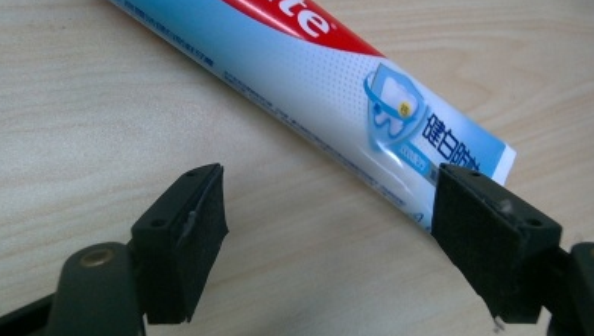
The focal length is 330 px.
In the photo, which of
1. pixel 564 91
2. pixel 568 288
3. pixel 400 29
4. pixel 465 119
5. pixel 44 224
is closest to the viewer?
pixel 568 288

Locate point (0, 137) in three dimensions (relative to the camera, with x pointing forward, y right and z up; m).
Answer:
(0.104, -0.094, 0.010)

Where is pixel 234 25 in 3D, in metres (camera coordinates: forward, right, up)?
(0.100, -0.019, 0.044)

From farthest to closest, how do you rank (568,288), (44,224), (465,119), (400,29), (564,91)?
(564,91)
(400,29)
(465,119)
(44,224)
(568,288)

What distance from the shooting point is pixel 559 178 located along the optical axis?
0.173 meters

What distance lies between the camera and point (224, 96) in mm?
125

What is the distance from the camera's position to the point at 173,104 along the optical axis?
0.120 meters

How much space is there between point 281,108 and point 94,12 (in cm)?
7.3

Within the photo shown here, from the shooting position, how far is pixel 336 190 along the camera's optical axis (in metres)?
0.136

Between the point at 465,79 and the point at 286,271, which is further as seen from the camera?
the point at 465,79

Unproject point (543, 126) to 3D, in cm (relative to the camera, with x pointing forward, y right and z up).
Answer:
(17.2, 13.0, 2.2)

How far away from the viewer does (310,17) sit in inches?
4.18

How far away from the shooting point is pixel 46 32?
0.357 ft

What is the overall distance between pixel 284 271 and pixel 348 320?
3.5 cm

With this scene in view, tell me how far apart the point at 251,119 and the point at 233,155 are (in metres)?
0.016

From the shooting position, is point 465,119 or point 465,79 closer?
point 465,119

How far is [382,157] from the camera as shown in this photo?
118mm

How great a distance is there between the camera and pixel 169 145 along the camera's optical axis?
11.8cm

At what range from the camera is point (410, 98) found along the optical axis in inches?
4.57

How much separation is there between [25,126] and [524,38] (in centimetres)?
22.5

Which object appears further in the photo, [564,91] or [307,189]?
[564,91]

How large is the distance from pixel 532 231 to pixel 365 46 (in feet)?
0.251

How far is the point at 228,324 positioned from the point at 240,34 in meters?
0.101
